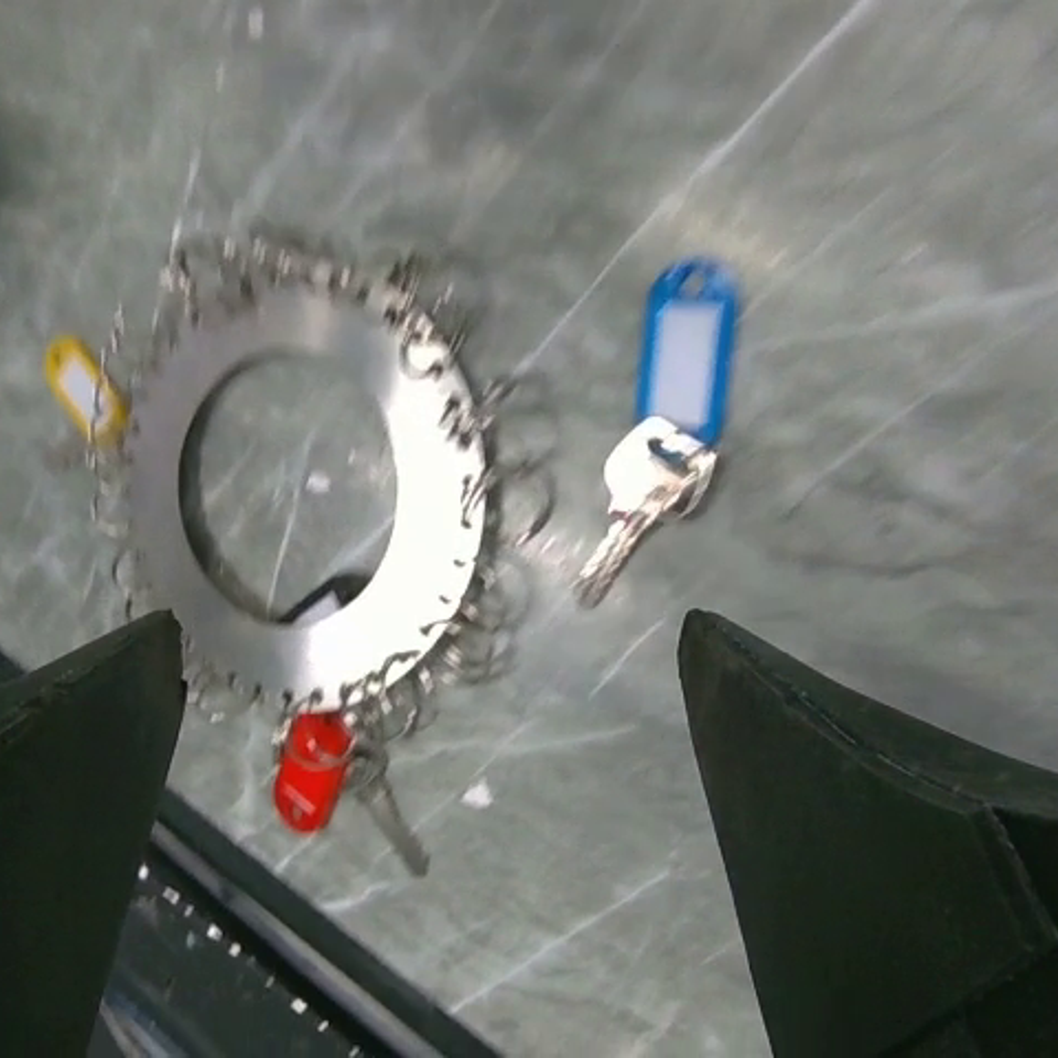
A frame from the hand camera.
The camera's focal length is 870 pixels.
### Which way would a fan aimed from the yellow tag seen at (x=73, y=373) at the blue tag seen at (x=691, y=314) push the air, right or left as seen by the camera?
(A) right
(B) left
A

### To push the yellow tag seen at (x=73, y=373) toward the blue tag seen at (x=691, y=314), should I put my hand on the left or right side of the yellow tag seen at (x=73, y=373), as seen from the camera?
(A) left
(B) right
A

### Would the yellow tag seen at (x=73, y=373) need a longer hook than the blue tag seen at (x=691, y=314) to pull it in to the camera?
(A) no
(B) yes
B

